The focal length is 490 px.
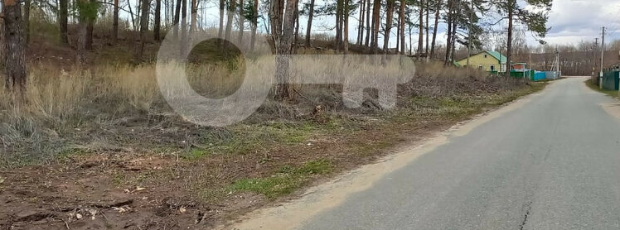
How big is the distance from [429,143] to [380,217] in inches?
198

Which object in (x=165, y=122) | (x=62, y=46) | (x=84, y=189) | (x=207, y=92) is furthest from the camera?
(x=62, y=46)

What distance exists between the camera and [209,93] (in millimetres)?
11650

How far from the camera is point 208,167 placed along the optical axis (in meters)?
6.73

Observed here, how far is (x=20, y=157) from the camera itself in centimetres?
629

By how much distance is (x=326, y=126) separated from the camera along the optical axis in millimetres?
11177

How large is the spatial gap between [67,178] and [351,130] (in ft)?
21.3

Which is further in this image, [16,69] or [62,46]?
[62,46]

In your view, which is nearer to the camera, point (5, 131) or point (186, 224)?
point (186, 224)

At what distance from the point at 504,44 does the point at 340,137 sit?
176 ft

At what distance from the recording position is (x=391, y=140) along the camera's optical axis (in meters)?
9.88

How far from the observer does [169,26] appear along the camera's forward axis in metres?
37.7

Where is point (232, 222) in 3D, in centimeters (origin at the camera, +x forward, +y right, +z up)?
(465, -74, -103)

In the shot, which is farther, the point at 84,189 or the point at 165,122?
the point at 165,122

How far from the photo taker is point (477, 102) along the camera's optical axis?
21.7m

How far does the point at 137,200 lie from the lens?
5.11 m

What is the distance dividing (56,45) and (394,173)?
22.4 meters

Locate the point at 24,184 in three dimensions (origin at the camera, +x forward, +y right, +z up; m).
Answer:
(5.28, -3.15, -0.77)

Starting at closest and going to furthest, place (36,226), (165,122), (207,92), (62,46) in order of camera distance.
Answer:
(36,226) → (165,122) → (207,92) → (62,46)

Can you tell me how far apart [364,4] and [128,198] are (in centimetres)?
3509

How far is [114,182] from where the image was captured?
5718 mm

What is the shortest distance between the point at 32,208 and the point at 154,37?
28659 millimetres

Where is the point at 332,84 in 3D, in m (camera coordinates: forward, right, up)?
(15.78, 0.73, 0.98)
